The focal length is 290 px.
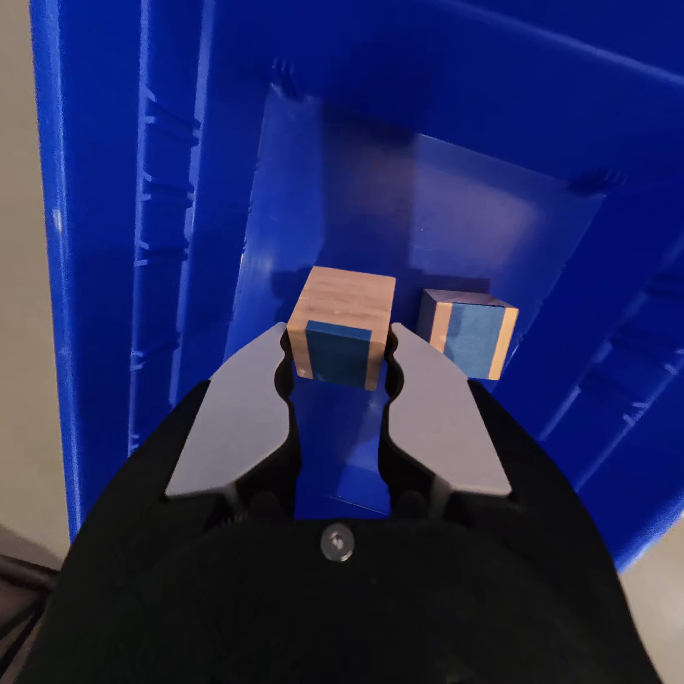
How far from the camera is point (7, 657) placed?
0.313m

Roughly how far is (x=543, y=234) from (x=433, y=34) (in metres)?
0.115

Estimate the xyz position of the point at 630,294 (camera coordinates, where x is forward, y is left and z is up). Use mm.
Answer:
(125, -125, 21)

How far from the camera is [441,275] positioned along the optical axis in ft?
0.560

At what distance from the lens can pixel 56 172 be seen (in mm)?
76

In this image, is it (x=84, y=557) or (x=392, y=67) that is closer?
(x=84, y=557)

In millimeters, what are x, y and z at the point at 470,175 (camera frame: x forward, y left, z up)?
(152, -68, 88)

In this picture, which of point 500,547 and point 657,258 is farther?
point 657,258

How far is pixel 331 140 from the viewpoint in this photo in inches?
6.00

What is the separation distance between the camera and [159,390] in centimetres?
14.8

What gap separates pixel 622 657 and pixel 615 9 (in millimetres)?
126

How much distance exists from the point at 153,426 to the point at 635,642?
0.592 ft

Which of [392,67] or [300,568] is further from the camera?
[392,67]

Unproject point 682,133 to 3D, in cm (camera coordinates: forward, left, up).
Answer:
(9.4, -11.1, 6.8)

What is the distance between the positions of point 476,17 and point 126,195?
0.116m

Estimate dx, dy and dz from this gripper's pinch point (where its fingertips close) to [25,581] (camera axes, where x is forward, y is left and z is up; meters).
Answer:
(0.184, 0.362, -0.281)

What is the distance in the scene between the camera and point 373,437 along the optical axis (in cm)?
21.8

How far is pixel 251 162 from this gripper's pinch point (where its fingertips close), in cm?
10.2

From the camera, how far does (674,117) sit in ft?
0.291

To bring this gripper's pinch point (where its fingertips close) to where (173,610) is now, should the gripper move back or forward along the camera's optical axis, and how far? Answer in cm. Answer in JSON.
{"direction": "back", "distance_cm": 10.3}

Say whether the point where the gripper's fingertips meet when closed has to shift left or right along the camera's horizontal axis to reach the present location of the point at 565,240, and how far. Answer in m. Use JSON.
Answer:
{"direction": "right", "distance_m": 0.125}

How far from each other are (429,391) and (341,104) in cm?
14.8

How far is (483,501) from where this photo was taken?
60 millimetres

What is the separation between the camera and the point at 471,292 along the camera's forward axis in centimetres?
17.0

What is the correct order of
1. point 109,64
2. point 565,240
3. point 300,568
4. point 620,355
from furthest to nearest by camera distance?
point 565,240
point 620,355
point 109,64
point 300,568

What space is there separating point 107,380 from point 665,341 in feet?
0.708

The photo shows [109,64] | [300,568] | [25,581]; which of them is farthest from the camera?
[25,581]
